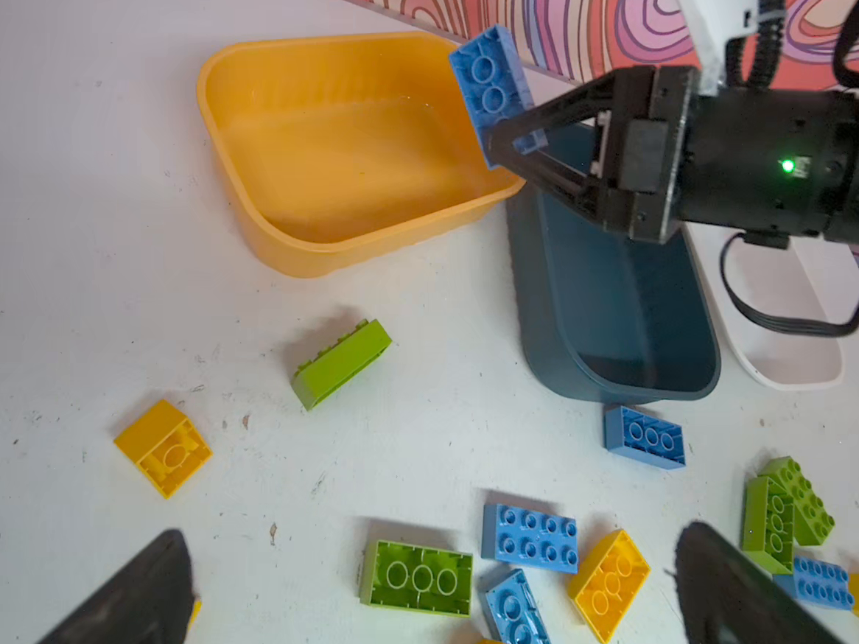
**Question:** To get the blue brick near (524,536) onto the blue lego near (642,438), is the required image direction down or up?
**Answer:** Up.

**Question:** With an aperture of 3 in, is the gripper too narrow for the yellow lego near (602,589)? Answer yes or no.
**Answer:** No.

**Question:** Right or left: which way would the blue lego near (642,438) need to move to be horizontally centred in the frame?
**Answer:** Left.

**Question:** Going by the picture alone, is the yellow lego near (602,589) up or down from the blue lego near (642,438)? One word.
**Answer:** Down.

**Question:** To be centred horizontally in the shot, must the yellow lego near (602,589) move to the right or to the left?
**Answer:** Left.

